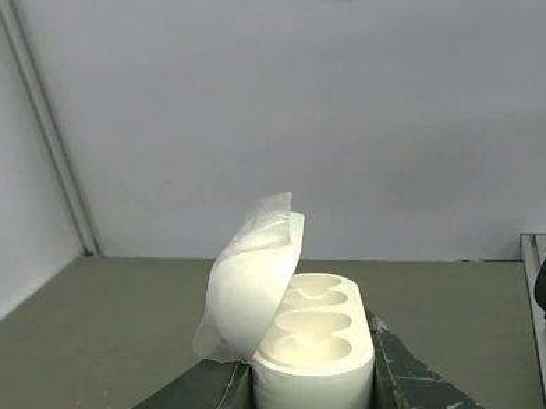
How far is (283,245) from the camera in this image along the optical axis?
0.11 metres

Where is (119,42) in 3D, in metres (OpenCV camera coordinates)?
(-0.221, -0.233, 0.826)

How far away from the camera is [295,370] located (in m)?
0.09

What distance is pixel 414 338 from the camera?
0.59m

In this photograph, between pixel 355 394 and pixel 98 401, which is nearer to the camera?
pixel 355 394

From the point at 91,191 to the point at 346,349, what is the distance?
915mm

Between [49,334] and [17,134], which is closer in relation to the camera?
[49,334]

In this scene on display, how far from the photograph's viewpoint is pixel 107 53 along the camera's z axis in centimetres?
83.9

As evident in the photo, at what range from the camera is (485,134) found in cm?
71.4

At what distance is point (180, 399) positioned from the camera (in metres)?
0.09

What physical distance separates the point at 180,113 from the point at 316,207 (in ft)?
0.82

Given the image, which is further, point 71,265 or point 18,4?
point 71,265

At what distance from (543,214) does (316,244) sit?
1.103ft

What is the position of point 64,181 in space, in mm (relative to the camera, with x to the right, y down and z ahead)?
(-349, -37, 947)

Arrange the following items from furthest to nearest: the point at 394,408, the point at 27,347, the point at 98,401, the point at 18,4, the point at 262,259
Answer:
the point at 18,4 > the point at 27,347 > the point at 98,401 > the point at 262,259 > the point at 394,408

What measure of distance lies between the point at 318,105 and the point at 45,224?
0.49 metres

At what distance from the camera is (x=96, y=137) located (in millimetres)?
908

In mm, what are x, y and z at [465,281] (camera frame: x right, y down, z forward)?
(248, 99, 679)

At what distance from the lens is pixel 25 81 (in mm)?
883

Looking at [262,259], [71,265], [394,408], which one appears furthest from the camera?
[71,265]

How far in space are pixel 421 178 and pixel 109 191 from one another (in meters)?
0.52

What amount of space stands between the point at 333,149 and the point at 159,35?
0.962 ft

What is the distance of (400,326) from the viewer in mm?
617
